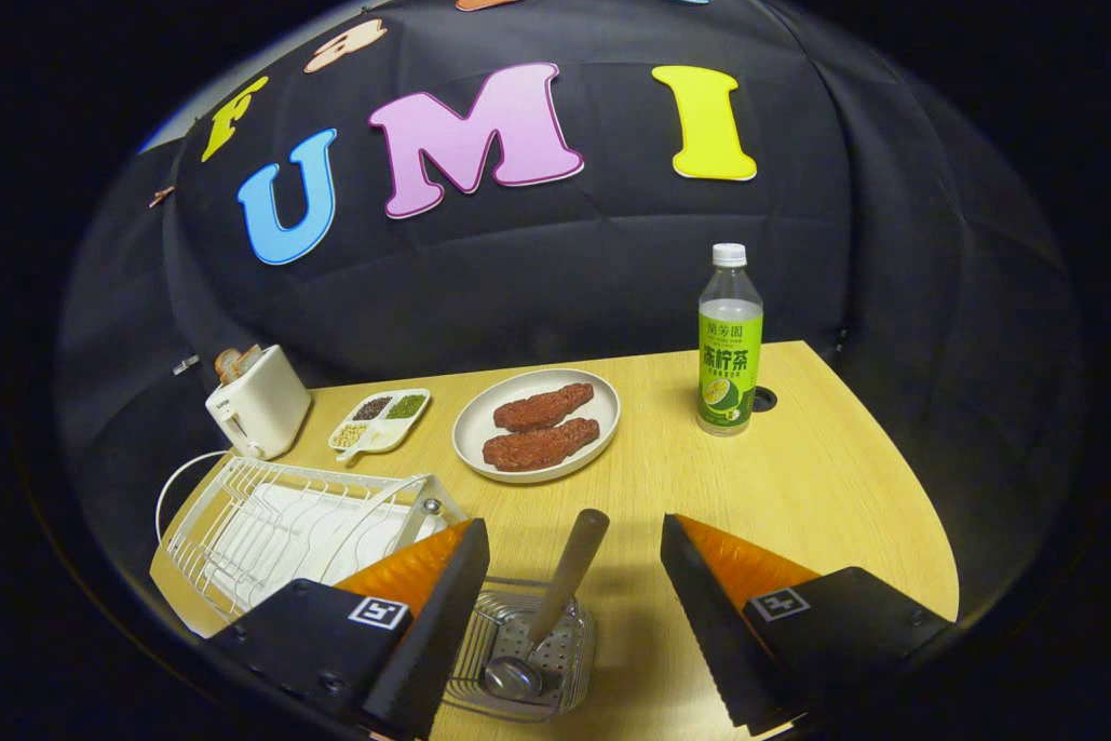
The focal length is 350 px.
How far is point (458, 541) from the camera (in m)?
0.117
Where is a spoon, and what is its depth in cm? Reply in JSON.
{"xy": [550, 611], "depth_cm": 12.7}
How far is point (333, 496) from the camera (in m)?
0.333
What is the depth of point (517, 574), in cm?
23.5
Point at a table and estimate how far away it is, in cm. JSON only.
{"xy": [825, 489], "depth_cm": 23.4}
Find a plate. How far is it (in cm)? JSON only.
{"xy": [471, 429], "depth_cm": 41.3}
